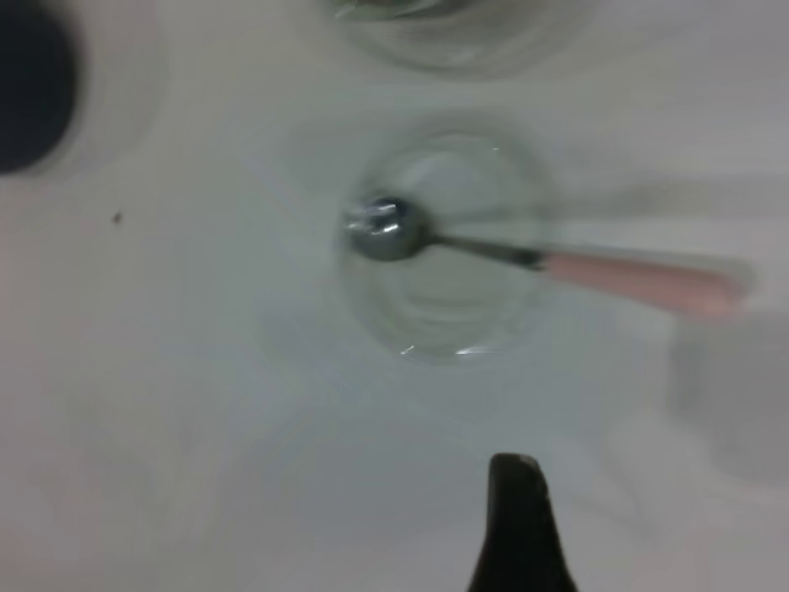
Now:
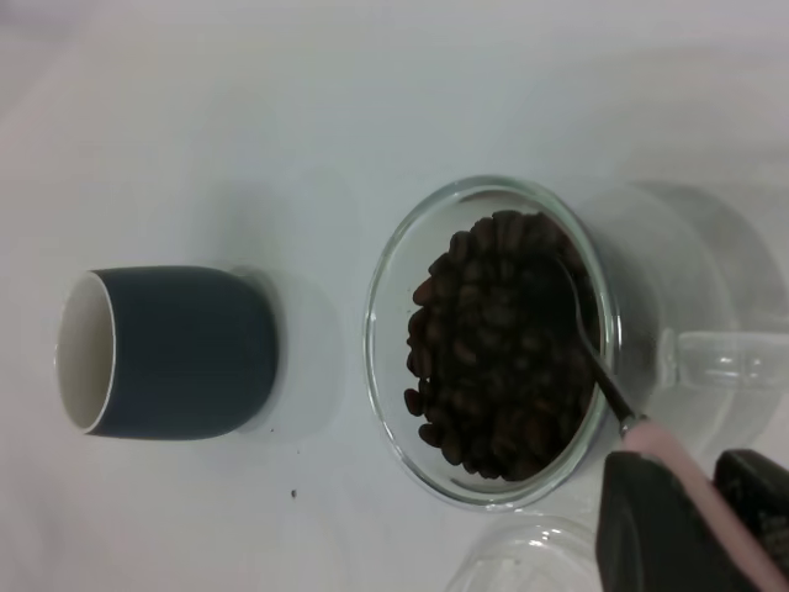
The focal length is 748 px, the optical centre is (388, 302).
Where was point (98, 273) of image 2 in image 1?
out of view
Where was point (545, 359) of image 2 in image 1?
out of view
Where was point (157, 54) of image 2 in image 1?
out of view
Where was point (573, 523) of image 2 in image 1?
[438, 134]
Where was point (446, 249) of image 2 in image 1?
out of view
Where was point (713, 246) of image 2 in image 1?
out of view
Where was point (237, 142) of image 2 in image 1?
out of view
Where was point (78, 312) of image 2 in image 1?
out of view
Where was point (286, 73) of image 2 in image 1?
out of view
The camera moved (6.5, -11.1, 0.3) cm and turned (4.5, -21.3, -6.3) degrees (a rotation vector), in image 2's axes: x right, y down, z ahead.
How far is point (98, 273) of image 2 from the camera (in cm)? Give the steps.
Match in image 1: out of view, so can't triangulate
Estimated depth ≈ 36.2 cm
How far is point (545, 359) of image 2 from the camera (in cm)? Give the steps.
Match in image 1: out of view, so can't triangulate
Estimated depth ≈ 19.7 cm
